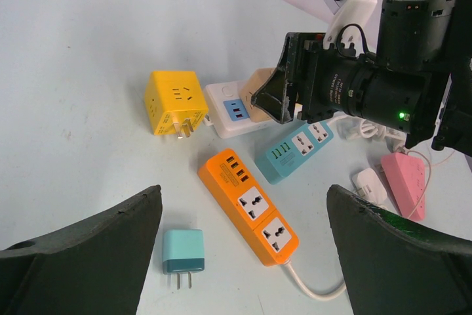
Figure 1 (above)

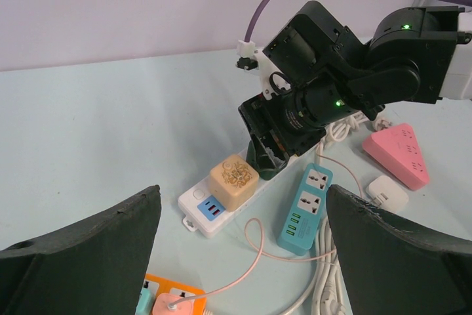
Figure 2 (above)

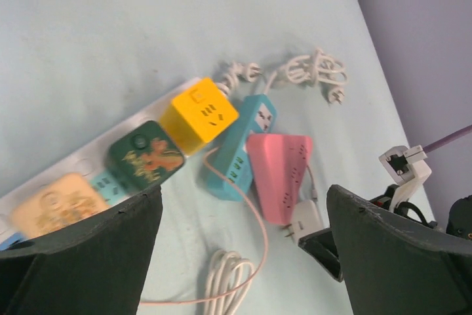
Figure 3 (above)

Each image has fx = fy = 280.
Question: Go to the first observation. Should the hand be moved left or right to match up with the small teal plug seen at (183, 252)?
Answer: left

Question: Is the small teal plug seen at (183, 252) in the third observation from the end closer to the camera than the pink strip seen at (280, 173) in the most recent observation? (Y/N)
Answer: Y

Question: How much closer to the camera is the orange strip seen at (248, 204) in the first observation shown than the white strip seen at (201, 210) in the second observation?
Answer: 0.072 m

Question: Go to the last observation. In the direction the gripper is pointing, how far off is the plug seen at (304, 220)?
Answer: 0.128 m

